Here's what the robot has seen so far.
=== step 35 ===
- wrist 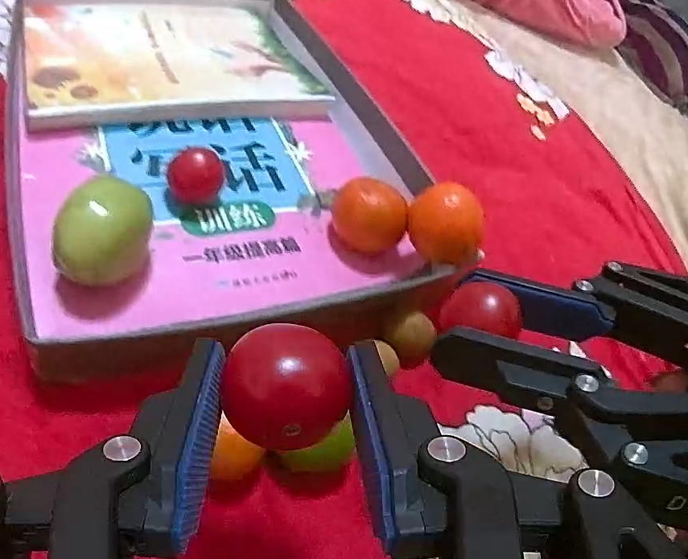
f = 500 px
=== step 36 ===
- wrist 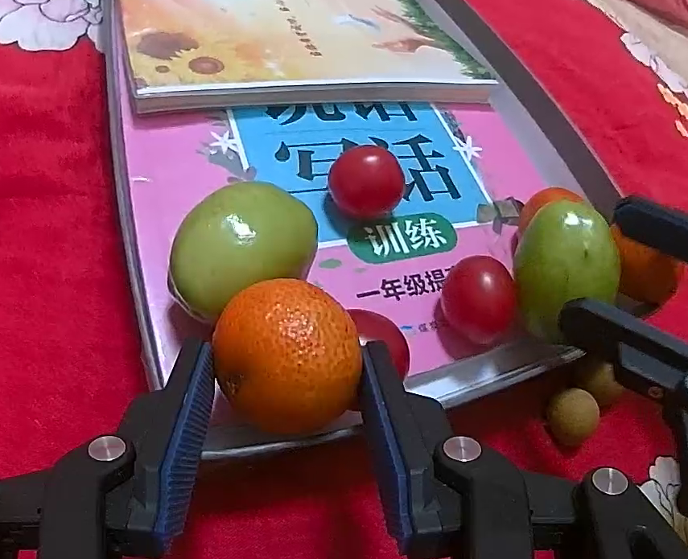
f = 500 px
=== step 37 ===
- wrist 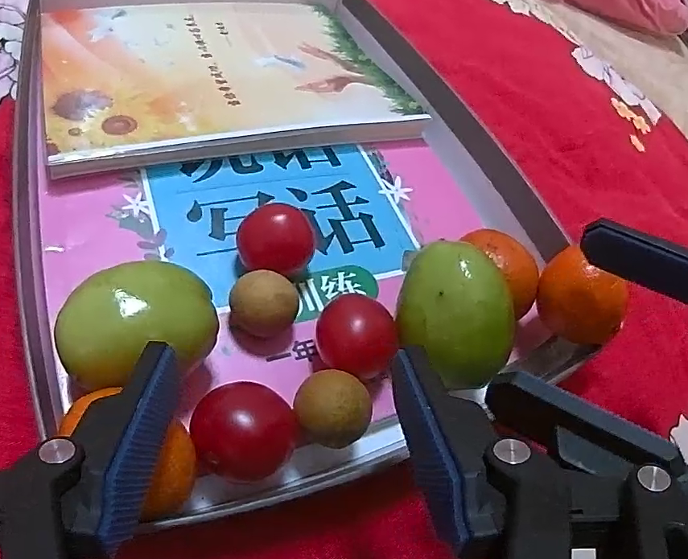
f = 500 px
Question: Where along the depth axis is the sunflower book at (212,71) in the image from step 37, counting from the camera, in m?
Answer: 0.240m

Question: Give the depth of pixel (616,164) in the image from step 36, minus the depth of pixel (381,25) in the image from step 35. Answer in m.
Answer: -0.155m

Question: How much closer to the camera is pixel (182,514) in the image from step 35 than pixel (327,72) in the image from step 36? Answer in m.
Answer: 0.152m

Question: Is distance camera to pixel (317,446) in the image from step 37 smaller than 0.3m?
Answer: yes

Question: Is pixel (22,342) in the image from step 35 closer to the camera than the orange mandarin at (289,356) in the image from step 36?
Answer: no

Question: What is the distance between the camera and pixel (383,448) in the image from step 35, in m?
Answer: 0.084m

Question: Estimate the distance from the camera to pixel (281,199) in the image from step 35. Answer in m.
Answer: 0.268m

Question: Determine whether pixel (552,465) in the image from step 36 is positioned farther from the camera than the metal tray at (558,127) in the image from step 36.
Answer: no

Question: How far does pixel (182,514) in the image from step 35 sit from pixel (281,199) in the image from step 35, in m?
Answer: 0.216m

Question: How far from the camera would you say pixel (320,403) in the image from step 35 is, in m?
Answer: 0.107m

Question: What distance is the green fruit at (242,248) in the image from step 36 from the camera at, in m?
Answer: 0.131m

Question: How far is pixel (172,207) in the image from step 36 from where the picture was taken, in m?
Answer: 0.171m

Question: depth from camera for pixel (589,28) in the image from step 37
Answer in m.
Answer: 0.565m

